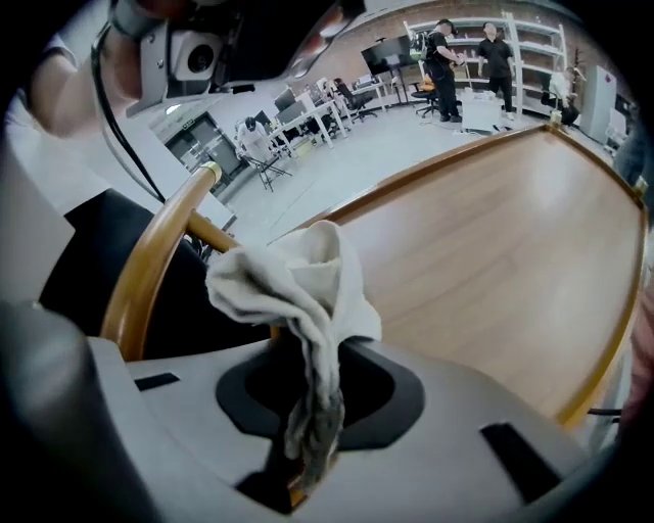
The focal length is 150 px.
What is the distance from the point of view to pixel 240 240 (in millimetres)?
1998

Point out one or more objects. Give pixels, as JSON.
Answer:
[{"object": "crumpled off-white cloth", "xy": [301, 296]}]

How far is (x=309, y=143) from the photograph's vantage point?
3.074 m

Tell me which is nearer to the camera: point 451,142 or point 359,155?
point 451,142

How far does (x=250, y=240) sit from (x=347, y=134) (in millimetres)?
2948

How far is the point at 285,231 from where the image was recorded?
1576mm

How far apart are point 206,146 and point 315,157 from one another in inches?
156.18

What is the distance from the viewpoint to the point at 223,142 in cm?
368.2

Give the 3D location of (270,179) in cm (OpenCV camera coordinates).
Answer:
(-124.8, -179.4, 308.8)

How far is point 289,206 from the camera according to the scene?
1.853 m

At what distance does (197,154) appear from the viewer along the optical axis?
3357 mm

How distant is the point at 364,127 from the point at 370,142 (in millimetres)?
1192

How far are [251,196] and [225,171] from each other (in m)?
2.558

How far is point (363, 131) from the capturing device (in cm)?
248.5

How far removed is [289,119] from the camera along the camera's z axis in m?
2.290

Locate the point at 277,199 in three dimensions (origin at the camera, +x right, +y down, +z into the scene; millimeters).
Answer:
(-743, -914, 2190)
